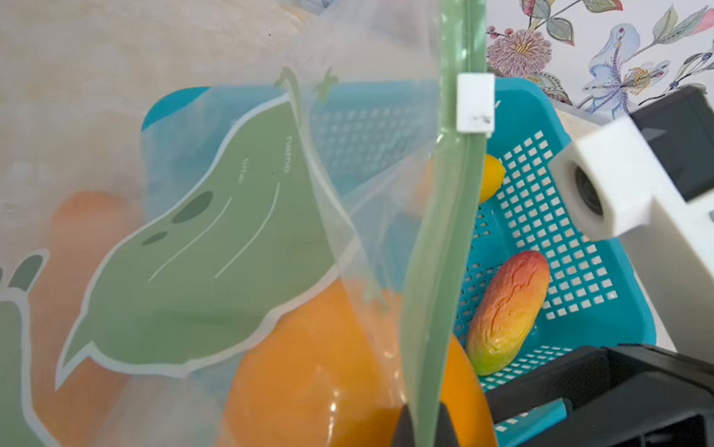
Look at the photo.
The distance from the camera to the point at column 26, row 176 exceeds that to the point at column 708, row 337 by 20.8 cm.
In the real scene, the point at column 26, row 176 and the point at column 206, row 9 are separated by 19.9 cm, point to point.
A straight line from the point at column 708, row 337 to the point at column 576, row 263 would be 28.3 cm long.
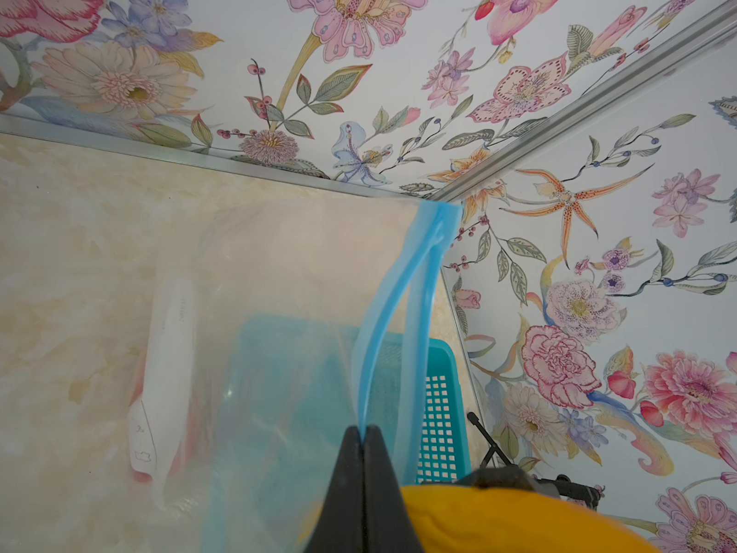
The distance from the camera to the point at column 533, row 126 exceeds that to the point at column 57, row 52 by 34.0 cm.
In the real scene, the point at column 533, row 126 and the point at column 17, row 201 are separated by 78.4 cm, point to point.
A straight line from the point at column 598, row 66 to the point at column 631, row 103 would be 9.8 cm long.
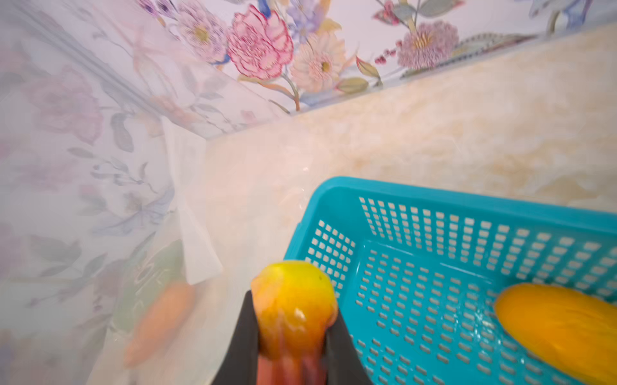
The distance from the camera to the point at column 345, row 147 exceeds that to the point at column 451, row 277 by 16.2 cm.
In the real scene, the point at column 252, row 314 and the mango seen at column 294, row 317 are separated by 1.4 cm, point to point.
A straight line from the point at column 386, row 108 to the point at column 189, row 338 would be 53.1 cm long.
